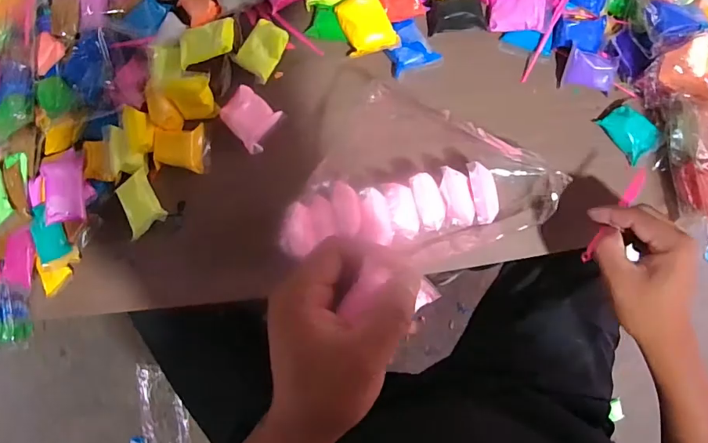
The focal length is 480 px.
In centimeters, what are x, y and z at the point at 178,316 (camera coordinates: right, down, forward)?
(-20.7, 10.7, 52.5)

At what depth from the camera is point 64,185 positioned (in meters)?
0.453

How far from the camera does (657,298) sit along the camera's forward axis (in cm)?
31.1

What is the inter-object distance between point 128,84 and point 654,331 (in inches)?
22.10

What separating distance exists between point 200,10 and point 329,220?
28.5 cm

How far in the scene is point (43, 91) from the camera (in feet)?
1.468

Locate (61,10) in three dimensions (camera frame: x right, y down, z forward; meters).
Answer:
(-0.366, -0.241, 0.461)

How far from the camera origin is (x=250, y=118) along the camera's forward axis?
0.470 m

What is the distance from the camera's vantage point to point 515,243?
441 mm

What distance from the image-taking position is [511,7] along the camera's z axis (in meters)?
0.449

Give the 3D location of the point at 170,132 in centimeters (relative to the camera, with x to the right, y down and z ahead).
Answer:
(-19.8, -9.1, 48.1)

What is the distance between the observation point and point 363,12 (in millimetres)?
443

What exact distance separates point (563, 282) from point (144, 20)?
1.830 ft

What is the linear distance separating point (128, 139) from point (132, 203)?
66mm

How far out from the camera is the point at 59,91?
0.450 m

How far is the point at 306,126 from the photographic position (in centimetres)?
48.6
